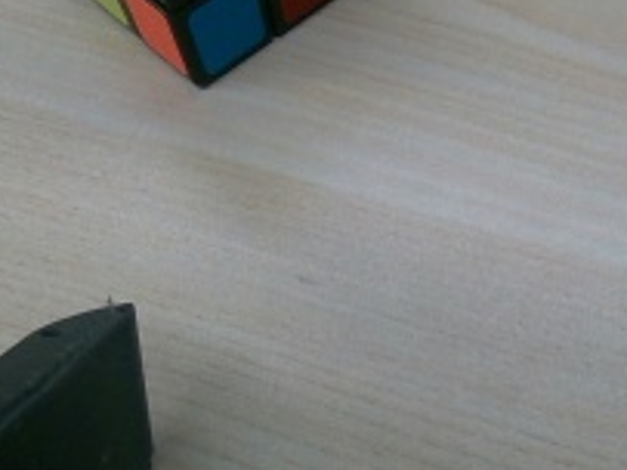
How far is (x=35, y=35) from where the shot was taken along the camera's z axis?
0.489ft

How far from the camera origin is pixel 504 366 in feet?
0.327

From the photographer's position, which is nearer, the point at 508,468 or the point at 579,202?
the point at 508,468

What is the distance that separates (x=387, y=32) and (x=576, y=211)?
0.178ft

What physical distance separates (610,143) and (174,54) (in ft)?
0.269

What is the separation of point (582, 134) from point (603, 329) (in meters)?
0.039

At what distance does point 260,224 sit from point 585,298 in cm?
5.6

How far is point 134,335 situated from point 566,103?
0.290 ft

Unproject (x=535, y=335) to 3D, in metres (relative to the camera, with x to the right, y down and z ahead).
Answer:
(0.035, 0.016, 0.102)

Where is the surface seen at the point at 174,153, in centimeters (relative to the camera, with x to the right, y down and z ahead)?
(-2.5, -1.5, 12.9)

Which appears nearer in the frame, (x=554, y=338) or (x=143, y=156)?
(x=554, y=338)

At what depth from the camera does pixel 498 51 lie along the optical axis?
133 mm

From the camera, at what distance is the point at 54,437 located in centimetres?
6.7

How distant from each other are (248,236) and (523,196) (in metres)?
0.048

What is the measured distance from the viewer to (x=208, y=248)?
0.117 meters

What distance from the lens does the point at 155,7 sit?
12.3 cm

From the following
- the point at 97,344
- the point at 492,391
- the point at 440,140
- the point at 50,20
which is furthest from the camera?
the point at 50,20

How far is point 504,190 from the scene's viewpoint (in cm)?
11.6

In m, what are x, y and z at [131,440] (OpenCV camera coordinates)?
(-0.021, 0.024, 0.082)

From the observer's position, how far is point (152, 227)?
121 millimetres

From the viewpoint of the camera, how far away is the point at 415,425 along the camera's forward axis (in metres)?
0.097

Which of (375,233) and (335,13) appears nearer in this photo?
(375,233)

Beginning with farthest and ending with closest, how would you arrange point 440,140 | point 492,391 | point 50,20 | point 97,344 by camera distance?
point 50,20 > point 440,140 > point 492,391 > point 97,344
